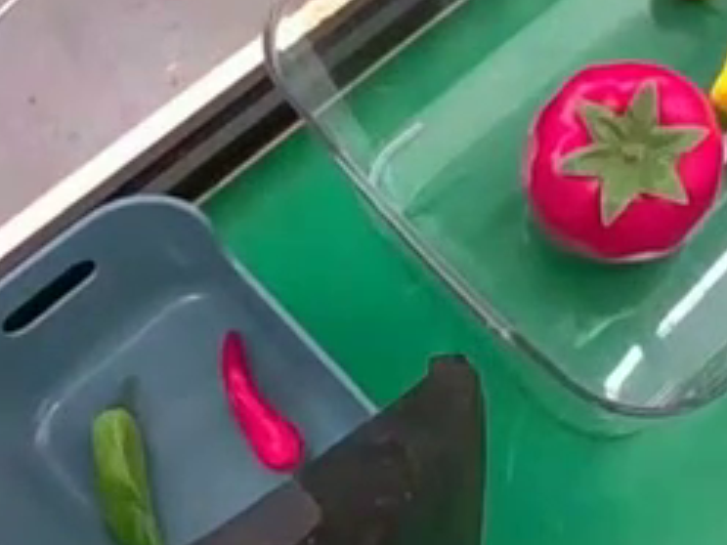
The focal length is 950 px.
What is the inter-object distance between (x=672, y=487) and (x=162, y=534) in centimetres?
17.1

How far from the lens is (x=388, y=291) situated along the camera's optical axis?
1.166ft

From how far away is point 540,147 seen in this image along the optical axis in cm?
30.7

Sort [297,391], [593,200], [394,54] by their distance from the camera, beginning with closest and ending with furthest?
[593,200]
[297,391]
[394,54]

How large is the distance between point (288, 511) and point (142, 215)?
256 mm

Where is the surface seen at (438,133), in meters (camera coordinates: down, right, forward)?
(-0.055, 0.030, 0.374)

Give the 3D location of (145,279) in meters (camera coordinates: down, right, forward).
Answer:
(0.002, -0.072, 0.344)

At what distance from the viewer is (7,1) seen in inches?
58.60

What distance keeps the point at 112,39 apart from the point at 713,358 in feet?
4.155

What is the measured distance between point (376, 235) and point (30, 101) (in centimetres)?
117.8

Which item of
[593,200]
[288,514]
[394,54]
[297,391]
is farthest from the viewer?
[394,54]

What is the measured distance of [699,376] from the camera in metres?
0.327

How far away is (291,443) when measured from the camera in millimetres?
328

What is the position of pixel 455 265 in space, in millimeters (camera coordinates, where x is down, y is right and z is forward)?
(-3, 35, 355)

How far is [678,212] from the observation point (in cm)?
29.0

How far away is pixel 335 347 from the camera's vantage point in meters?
0.352

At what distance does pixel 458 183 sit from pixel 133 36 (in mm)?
1173

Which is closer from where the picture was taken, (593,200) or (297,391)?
(593,200)

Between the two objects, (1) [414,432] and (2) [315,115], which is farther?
(2) [315,115]

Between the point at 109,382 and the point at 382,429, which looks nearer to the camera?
the point at 382,429

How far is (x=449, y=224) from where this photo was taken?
1.184ft

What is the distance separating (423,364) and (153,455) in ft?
0.312

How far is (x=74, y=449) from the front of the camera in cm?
34.4
